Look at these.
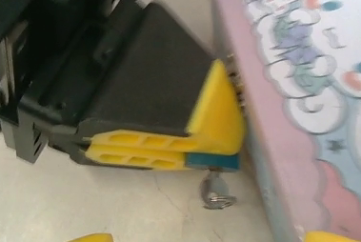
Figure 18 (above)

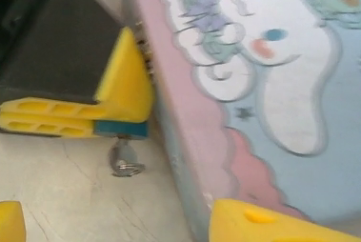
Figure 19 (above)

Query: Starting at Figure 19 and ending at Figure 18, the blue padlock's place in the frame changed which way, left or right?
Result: Right.
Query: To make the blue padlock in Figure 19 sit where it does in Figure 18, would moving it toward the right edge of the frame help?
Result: Yes.
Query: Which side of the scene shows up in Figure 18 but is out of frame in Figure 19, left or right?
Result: Left.
